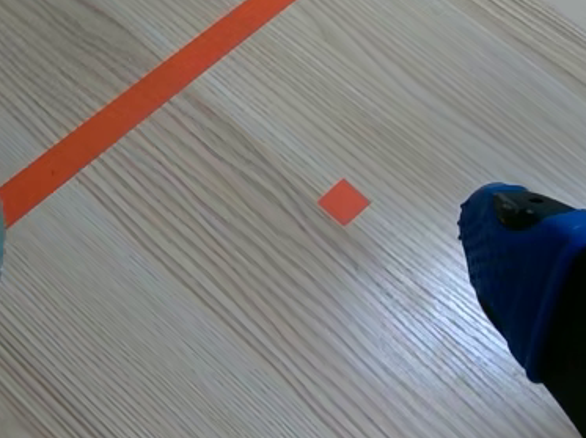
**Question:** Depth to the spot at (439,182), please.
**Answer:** 32.2 cm

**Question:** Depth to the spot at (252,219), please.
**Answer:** 30.4 cm

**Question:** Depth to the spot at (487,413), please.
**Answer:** 27.9 cm

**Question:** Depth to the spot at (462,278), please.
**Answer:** 30.3 cm

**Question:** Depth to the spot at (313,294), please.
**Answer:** 29.3 cm

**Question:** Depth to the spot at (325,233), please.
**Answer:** 30.5 cm

